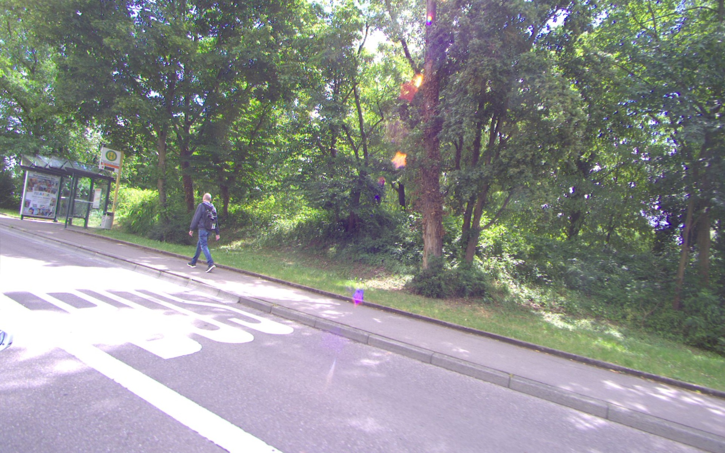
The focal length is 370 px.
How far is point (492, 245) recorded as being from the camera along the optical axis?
43.0 feet

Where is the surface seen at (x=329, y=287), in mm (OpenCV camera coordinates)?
(-831, 1165, 8865)

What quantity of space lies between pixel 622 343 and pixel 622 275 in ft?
18.1

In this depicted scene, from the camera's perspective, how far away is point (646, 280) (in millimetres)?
12020

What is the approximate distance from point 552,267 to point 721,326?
432 cm

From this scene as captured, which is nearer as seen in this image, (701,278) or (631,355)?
(631,355)

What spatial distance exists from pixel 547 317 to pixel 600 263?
182 inches

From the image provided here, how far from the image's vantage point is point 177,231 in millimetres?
16121

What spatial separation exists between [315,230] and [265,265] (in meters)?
6.17

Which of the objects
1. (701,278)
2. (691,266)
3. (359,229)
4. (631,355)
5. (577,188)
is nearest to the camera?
(631,355)

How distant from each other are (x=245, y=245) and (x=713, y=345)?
15907 mm

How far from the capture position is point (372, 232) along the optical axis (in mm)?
16334

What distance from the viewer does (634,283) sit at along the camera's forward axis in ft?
35.1

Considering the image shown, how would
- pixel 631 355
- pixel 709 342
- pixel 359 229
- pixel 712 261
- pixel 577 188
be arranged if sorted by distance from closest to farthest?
pixel 631 355 < pixel 709 342 < pixel 712 261 < pixel 359 229 < pixel 577 188

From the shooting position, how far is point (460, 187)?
10.8m

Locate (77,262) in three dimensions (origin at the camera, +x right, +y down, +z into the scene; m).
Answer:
(-6.80, 0.59, 8.85)

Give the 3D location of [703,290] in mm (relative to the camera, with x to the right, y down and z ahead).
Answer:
(8435, 1283, 9262)

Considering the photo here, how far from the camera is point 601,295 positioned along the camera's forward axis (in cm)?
1109

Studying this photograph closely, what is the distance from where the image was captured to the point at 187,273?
8.65m

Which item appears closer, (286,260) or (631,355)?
(631,355)

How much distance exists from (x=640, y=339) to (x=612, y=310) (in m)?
1.49

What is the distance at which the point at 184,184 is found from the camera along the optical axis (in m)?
19.8

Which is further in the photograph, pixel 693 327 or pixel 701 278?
pixel 701 278
